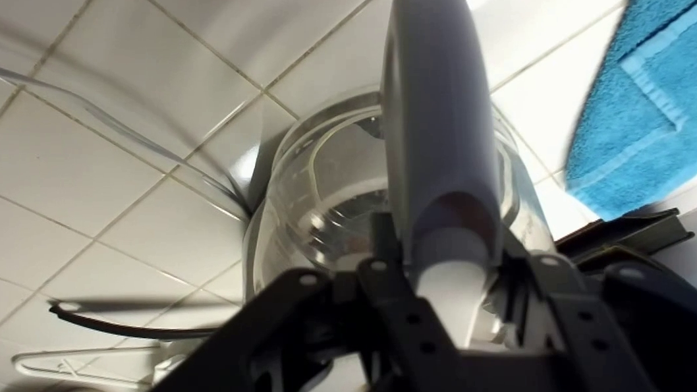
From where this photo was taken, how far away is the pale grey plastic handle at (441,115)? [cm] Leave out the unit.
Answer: 14.0
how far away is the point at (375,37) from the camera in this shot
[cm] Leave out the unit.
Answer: 30.8
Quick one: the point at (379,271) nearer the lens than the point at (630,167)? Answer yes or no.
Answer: yes
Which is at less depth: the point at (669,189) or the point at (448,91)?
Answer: point at (448,91)
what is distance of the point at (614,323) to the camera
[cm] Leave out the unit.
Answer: 9.6
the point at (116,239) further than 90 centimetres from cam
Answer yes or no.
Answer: no
